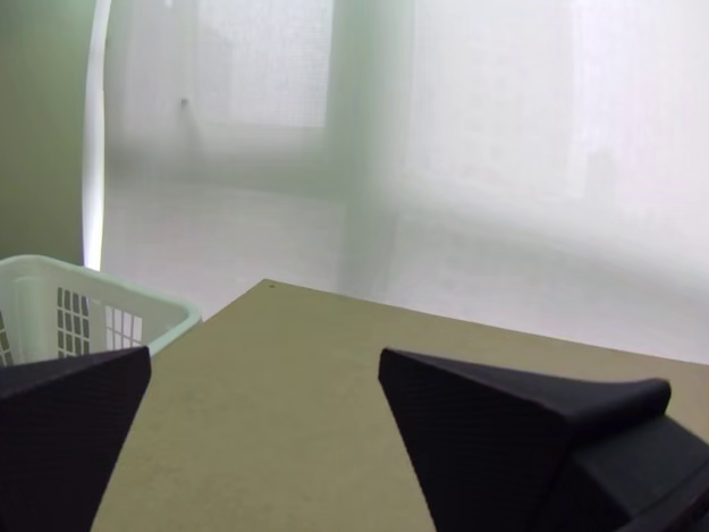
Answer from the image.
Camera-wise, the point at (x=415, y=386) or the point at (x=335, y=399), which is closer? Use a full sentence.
Of the point at (x=415, y=386) and the point at (x=335, y=399), the shallower in depth is the point at (x=415, y=386).
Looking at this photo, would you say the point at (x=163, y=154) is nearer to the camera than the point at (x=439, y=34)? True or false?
false
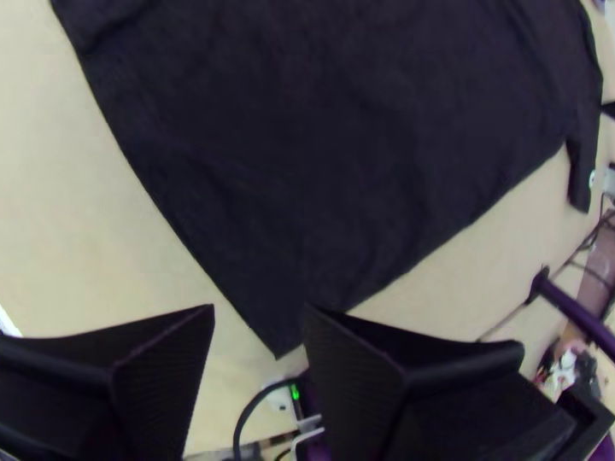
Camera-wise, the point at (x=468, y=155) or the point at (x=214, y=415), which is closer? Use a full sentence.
Of the point at (x=468, y=155) and the point at (x=214, y=415), the shallower in depth is the point at (x=468, y=155).
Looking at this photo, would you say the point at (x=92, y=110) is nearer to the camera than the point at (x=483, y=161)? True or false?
true
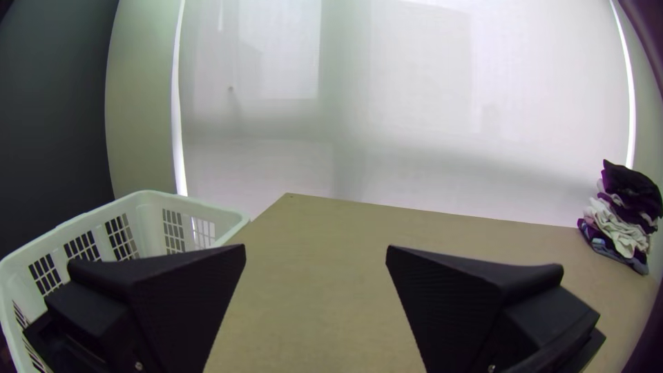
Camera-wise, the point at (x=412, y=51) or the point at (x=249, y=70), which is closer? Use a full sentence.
Of the point at (x=412, y=51) and the point at (x=249, y=70), the shallower in depth is the point at (x=412, y=51).
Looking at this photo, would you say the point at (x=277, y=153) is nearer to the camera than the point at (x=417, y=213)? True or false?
false
